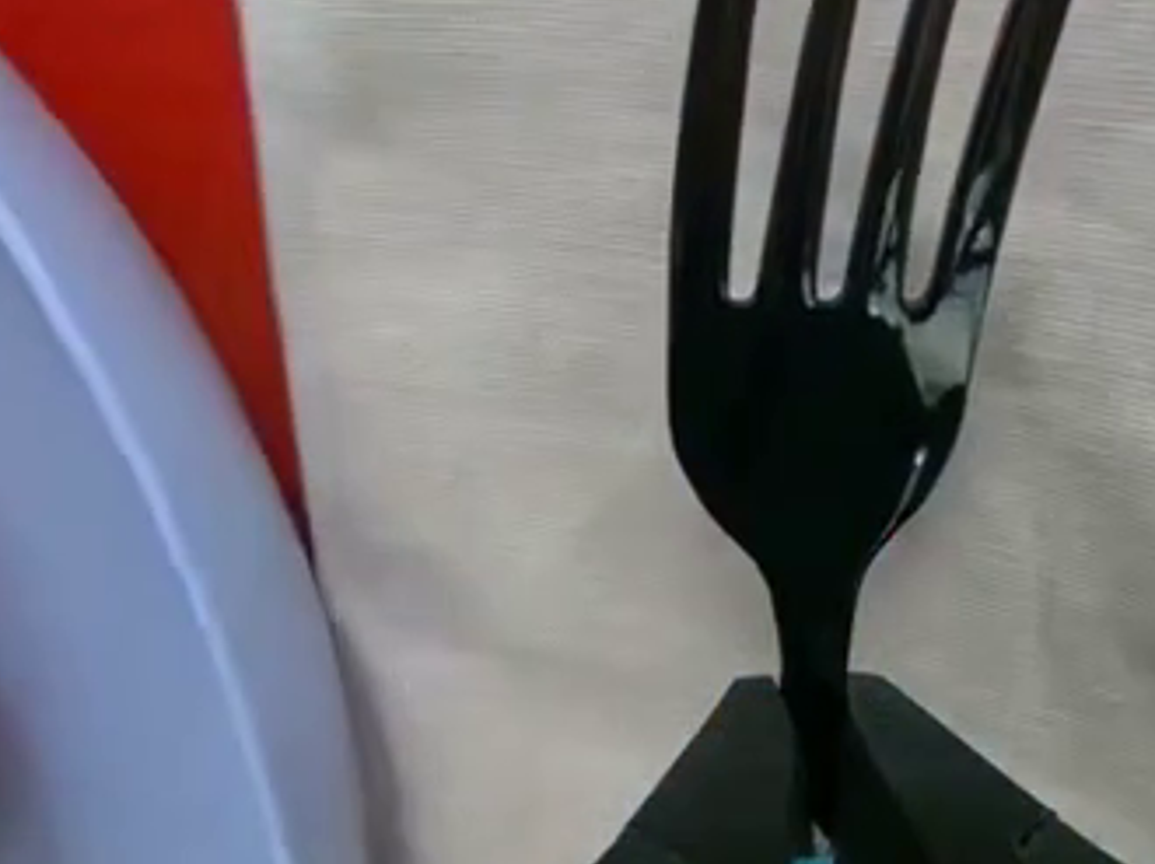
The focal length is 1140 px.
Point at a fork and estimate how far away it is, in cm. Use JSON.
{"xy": [824, 365], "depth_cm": 9.4}
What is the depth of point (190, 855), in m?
0.18
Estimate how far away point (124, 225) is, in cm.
12.1
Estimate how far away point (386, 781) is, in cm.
14.3
